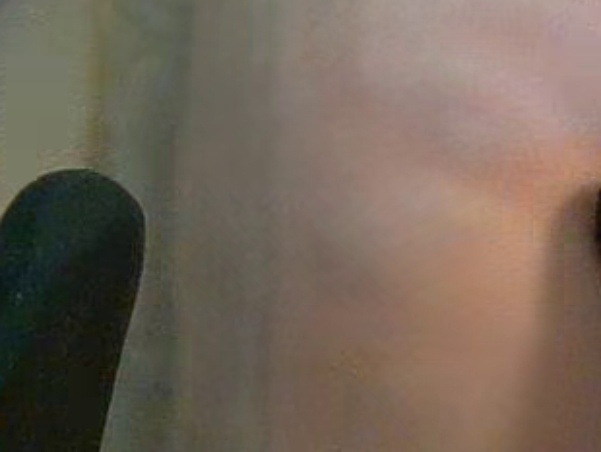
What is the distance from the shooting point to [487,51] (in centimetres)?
11.4

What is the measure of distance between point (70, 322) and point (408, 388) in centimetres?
4.2

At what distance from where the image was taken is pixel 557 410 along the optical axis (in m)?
0.093

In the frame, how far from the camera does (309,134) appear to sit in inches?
4.67

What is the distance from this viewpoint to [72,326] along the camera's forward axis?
0.079 metres

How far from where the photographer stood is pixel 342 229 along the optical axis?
0.107m

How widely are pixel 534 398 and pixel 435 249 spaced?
2.2 centimetres

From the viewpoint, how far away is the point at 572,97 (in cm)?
11.1

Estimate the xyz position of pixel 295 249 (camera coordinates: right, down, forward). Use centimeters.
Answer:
(-0.1, 0.3, 10.9)

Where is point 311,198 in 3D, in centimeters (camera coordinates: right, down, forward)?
(0.2, -0.4, 11.3)

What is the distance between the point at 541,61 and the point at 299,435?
62 mm

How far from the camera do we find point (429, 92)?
0.113 m

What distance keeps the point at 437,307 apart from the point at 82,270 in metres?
0.044

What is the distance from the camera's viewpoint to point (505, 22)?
0.115 metres

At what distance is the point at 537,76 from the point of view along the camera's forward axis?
11.2 cm

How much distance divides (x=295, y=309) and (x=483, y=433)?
0.028m

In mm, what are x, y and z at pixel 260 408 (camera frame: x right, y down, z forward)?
(-5, 24, 108)
